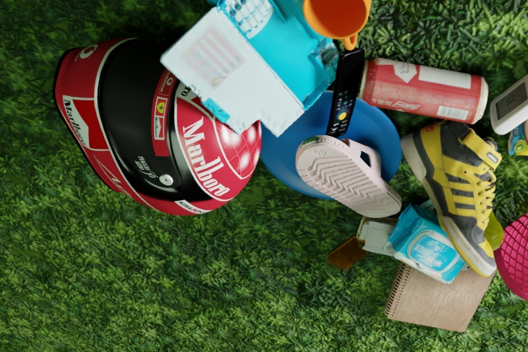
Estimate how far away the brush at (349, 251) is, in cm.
119.8
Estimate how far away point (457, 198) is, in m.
0.919
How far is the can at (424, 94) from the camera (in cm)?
90.8
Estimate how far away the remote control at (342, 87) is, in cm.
92.1
